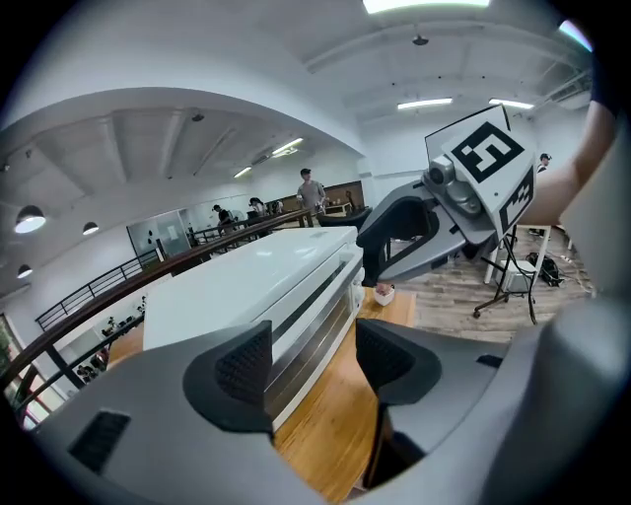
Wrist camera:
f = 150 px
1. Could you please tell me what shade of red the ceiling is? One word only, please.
White
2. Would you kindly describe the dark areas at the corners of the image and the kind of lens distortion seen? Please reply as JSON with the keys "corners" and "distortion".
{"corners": "black vignetting", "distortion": "fisheye"}
3. Checking: how far is pixel (191,261) from my camera right now (centimetres)? Digits only.
72.0
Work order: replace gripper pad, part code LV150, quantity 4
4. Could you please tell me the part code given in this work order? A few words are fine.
Part code LV150
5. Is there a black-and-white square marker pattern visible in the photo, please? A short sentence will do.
Yes, there is a black-and-white square marker pattern on the right side.
6. What is the direct line distance between the spot at (384,293) and pixel (264,176) (centimetres)? Digits only.
603.8
